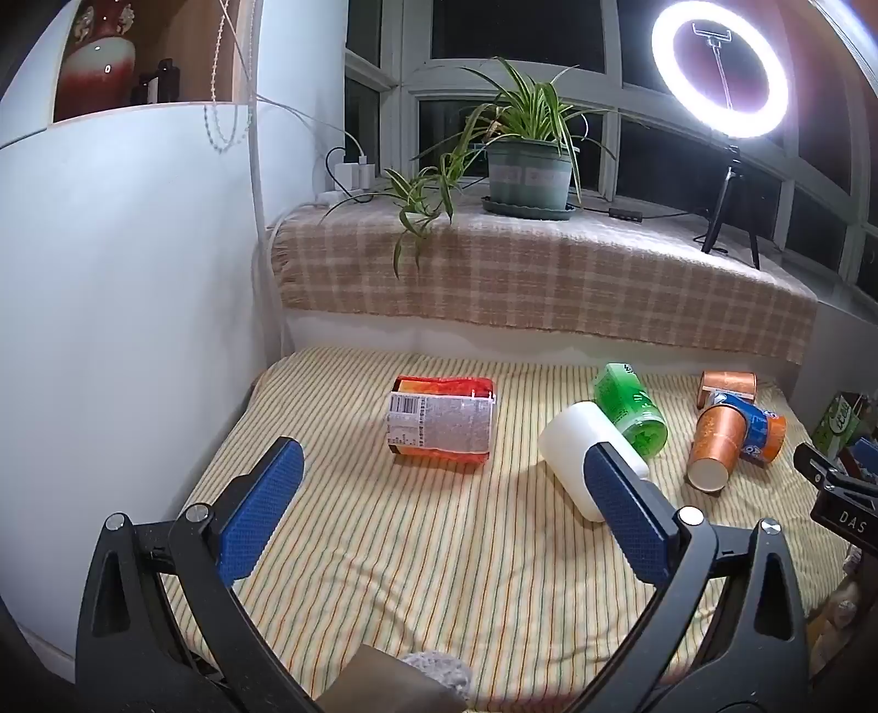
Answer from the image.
Figure out whether the object @ 631,409 or the potted plant @ 530,173 is nearer the camera. Tell me briefly.
Answer: Going with the object @ 631,409.
What's the camera depth reading for the orange paper cup @ 716,445? In cm, please. Answer in a sentence.
Answer: Its depth is about 25.1cm.
Compared to 5cm, is the object @ 442,420 wider?
Answer: yes
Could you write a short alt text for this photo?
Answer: A gripper with blue pads reaches over a striped cloth scattered with colourful cylindrical items beside a window ledge.
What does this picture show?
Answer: It shows an open black gripper above a striped cloth with several containers lying about, and behind it a plaid-covered ledge holding a leafy plant and a lamp on a tripod in front of dark windows.
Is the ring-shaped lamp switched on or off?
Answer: The ring lamp is switched on and glowing bright white.
